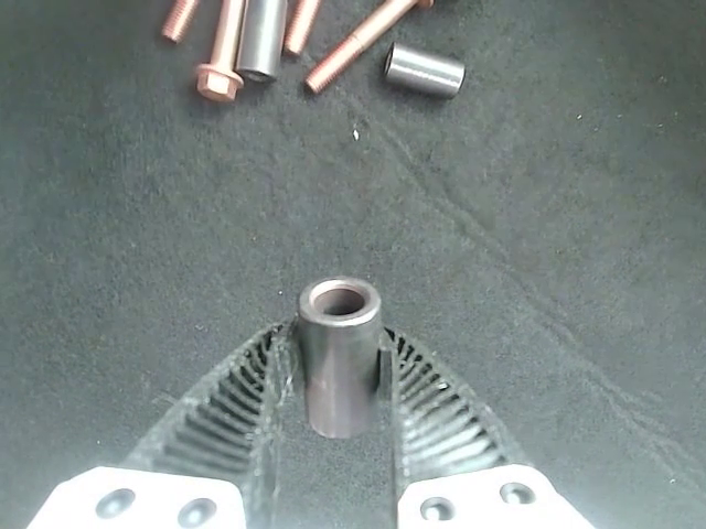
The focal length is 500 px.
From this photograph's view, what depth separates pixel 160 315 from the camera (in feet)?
0.76

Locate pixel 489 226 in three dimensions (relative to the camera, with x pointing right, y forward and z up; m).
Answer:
(0.074, 0.264, 0.016)

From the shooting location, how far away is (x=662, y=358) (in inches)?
11.37

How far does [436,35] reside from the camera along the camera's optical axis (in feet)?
0.83

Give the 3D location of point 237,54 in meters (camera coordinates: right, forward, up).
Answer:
(-0.049, 0.222, 0.090)

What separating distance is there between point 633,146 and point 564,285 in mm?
88

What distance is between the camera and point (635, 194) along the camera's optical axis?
0.922 ft

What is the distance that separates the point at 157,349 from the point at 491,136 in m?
0.20

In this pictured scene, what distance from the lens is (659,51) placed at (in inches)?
11.05

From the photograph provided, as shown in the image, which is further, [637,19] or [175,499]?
[637,19]

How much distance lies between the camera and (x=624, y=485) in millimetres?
286

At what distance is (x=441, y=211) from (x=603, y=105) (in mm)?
110

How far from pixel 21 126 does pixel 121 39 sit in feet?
0.19

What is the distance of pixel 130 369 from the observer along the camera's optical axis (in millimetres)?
230

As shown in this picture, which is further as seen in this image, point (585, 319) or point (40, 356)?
point (585, 319)

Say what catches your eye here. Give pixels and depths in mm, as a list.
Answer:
- grey metal sleeve (340, 375): 117 mm
- black worktop (530, 220): 269 mm

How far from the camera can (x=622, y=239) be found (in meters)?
0.28
